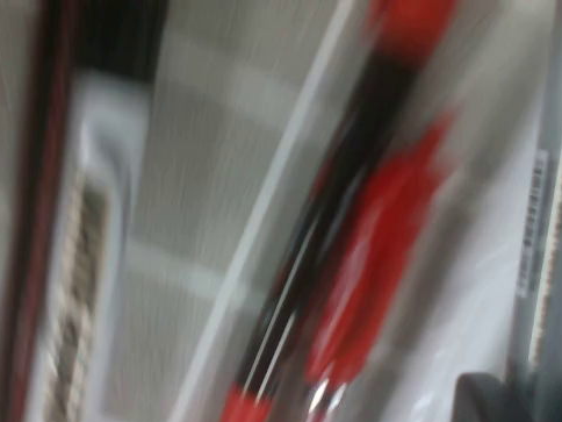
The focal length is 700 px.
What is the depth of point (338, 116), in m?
0.166
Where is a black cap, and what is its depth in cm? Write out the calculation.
Location: (121, 34)
Opposite edges: (80, 34), (159, 42)
Size in the image = √((159 - 80)² + (42 - 34)²) = 79 px
Real size ≈ 1.7 cm
Distance = focal length · real size / size in the image = 700 · 1.7 / 79 = 15.1 cm
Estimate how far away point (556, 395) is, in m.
0.101
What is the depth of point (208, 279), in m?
0.175
